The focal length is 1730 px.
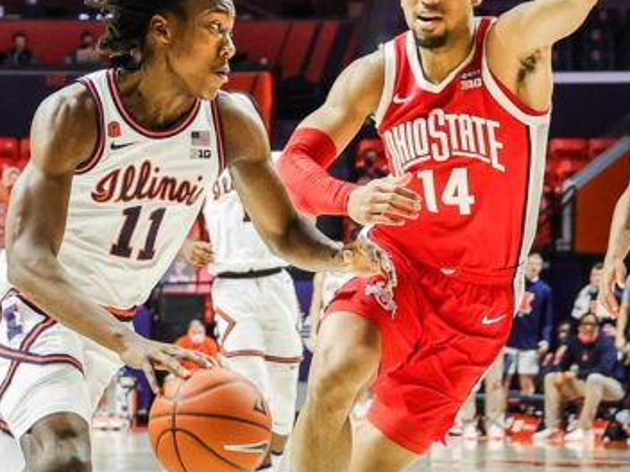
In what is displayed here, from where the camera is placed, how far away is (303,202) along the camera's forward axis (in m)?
5.40

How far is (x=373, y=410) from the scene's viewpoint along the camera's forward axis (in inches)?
214

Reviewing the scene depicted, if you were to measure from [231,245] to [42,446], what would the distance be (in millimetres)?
4920

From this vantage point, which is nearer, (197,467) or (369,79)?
(197,467)

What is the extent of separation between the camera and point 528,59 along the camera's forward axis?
537cm

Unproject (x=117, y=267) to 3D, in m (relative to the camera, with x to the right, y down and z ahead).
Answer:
(-0.54, 0.09, 4.74)

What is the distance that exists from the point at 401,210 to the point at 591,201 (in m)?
18.7

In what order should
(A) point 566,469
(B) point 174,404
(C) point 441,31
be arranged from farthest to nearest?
1. (A) point 566,469
2. (C) point 441,31
3. (B) point 174,404

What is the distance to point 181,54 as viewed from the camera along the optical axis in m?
4.76

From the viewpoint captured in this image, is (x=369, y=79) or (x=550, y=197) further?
(x=550, y=197)

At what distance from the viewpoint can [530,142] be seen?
5.42 m

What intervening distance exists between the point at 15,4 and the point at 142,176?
2221 centimetres

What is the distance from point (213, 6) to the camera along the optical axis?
4801 mm

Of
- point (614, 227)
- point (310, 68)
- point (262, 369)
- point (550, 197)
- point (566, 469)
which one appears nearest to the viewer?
point (614, 227)

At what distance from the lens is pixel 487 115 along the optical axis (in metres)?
5.36

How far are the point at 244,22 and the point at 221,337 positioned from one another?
17203 millimetres

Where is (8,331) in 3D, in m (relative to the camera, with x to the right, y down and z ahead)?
(-0.81, 0.25, 4.58)

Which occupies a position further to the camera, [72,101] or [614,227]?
[614,227]

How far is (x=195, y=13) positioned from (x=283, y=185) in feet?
1.98

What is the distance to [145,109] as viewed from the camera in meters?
4.78

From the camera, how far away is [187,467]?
4.31m

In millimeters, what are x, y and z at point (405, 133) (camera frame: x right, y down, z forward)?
(283, -322, 5425)

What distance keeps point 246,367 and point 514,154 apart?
11.5 ft
